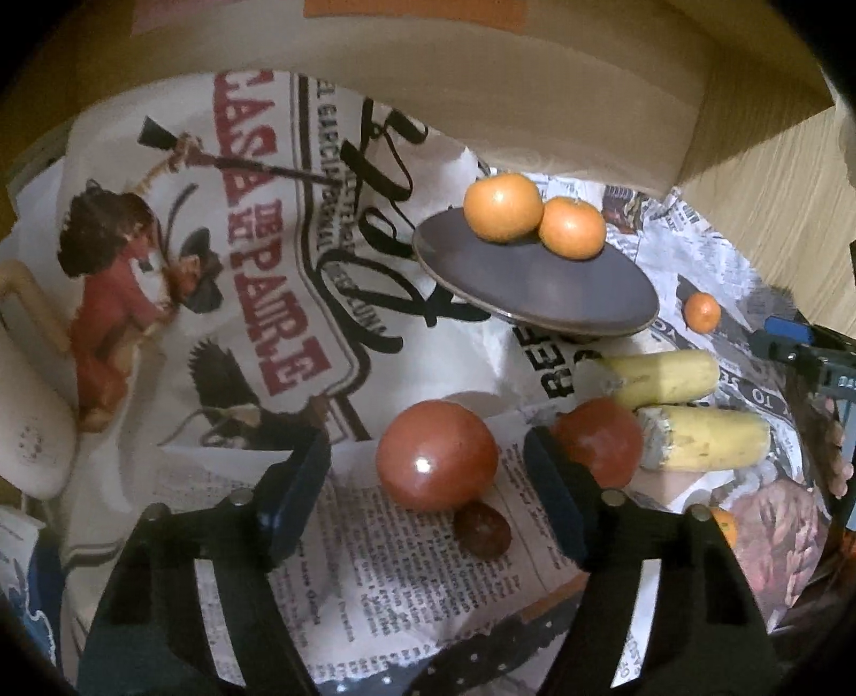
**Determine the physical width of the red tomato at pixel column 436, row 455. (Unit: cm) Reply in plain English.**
Looks like 4.5 centimetres.

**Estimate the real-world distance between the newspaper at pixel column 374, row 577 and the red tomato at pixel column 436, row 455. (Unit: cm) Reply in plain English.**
They're about 5.6 centimetres apart.

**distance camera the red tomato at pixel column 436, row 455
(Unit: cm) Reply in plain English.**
11.0 centimetres, roughly.

